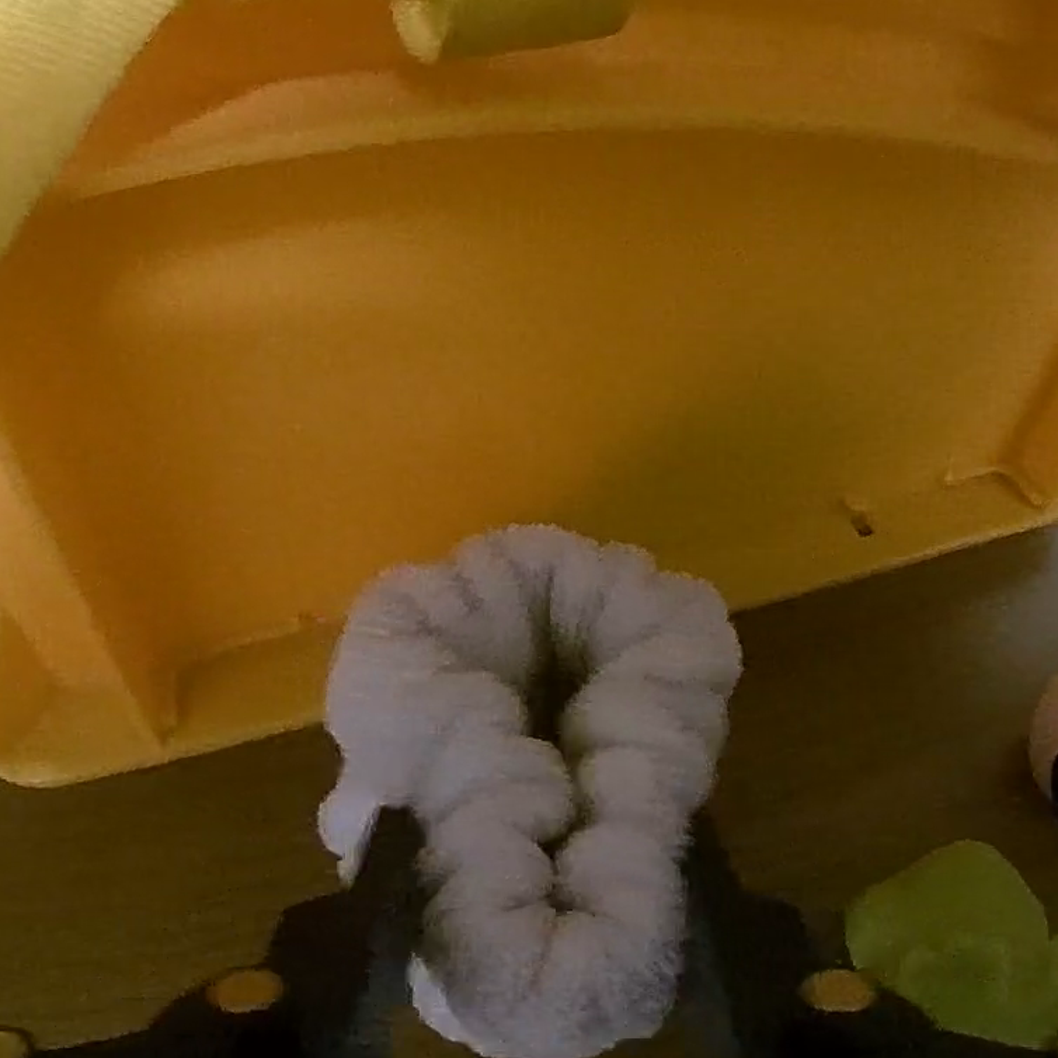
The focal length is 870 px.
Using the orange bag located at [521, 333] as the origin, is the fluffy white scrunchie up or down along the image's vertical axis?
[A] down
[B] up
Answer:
[A] down
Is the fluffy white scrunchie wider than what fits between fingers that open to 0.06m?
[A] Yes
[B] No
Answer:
[B] No
